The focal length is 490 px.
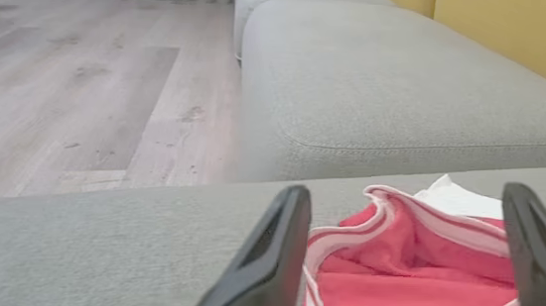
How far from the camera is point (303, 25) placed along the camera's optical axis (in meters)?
1.084

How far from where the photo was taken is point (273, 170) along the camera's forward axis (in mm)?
602

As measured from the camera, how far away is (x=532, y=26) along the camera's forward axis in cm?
96.4

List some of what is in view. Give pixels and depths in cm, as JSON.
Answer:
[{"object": "jersey", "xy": [452, 299], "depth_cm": 22.0}]

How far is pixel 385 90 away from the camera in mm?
670

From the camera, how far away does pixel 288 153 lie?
1.930 ft

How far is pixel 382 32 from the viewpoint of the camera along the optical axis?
3.360 ft

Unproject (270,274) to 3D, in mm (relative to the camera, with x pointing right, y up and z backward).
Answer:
(0, -20, -81)

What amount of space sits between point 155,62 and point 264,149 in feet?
5.045

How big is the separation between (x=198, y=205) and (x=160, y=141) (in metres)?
1.043

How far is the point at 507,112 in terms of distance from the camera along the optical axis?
2.039ft

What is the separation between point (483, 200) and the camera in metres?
0.350

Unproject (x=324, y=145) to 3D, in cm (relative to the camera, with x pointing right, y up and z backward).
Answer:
(5.9, 1.0, -57.4)

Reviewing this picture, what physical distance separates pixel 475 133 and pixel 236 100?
118.5 cm

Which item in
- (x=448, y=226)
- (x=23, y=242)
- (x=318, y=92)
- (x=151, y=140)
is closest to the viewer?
(x=448, y=226)

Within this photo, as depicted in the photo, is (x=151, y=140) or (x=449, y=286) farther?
(x=151, y=140)

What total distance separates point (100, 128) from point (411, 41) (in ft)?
2.930
